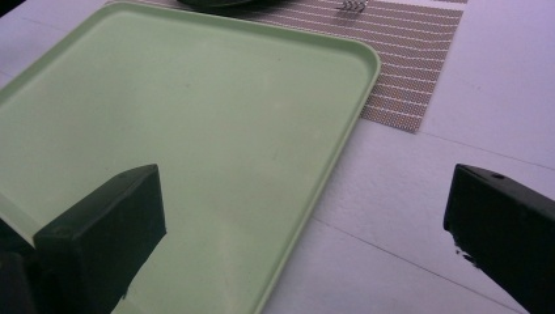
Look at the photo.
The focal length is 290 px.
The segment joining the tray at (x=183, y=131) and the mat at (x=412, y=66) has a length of 0.203 m.
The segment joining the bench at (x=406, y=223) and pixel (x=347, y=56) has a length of 0.152 m.
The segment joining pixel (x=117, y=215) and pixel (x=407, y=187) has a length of 0.172 m.
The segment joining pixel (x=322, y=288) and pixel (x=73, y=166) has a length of 0.233 m.
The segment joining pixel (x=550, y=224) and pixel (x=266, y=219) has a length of 0.148 m.
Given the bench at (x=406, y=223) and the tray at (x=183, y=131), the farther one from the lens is the tray.
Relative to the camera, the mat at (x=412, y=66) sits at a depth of 0.238 m.
